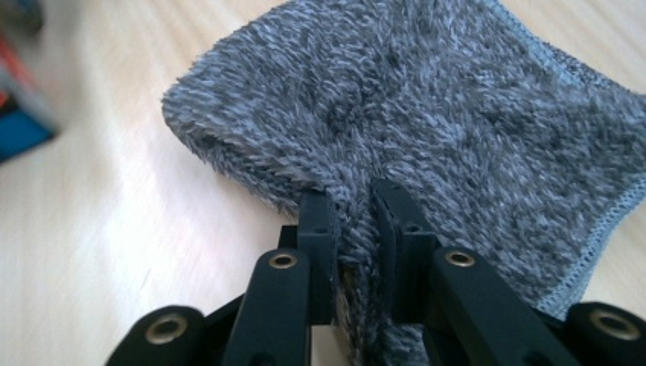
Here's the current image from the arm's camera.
In this picture, how far from the camera is the spot at (20,258)? Roughly 104 millimetres
Is the spot at (46,321) more in the foreground than the spot at (566,17)? True or false? True
the camera and the spot at (596,44) less than 70 millimetres apart? True or false? False
